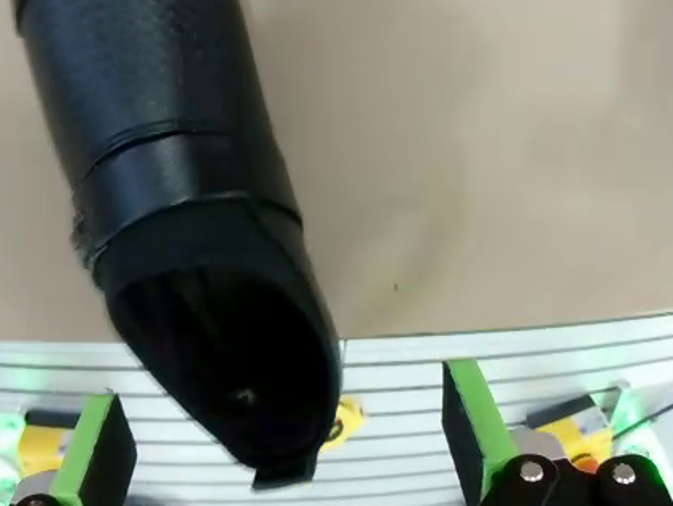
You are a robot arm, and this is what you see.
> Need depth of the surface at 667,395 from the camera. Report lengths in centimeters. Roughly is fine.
The depth is 57 centimeters.
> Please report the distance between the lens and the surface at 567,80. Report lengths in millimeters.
The surface at 567,80 sits about 250 millimeters away.
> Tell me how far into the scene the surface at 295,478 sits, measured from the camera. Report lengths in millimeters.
I'd estimate 206 millimeters.
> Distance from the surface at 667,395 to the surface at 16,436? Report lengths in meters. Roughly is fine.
Approximately 0.69 meters.
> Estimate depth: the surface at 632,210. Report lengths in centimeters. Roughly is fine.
That's 29 centimeters.
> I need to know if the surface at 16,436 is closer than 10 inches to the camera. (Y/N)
N
